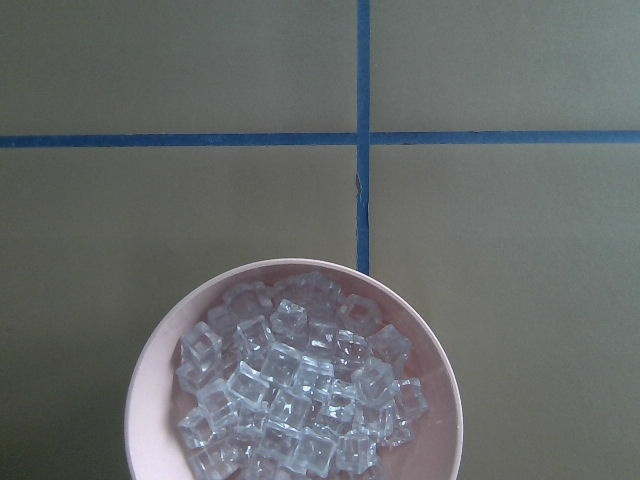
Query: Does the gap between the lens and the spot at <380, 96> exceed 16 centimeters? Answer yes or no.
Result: yes
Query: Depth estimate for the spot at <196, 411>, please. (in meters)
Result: About 0.325 meters from the camera.
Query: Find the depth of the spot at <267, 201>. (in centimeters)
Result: Around 37.8 centimeters.
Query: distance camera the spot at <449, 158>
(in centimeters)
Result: Roughly 37.5 centimeters.
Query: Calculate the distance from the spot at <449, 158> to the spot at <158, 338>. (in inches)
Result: Looks like 10.1 inches.
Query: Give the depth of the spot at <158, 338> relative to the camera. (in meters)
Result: Roughly 0.285 meters.
